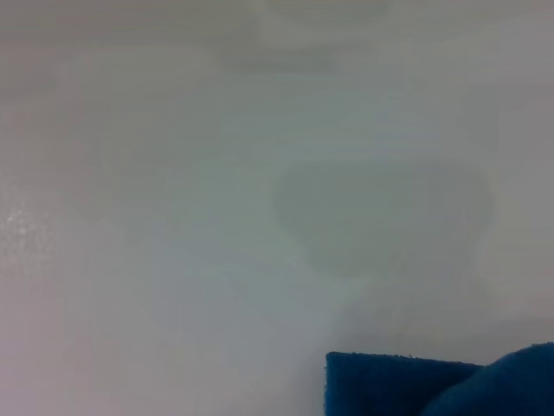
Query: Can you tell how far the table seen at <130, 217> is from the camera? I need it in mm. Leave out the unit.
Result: 232
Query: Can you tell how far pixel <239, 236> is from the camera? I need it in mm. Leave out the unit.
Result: 230
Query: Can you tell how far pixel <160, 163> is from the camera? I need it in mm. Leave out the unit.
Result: 240
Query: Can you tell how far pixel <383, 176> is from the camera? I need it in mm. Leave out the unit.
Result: 240
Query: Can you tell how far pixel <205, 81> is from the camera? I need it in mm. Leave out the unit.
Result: 257
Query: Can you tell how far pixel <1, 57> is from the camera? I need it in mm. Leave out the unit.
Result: 259
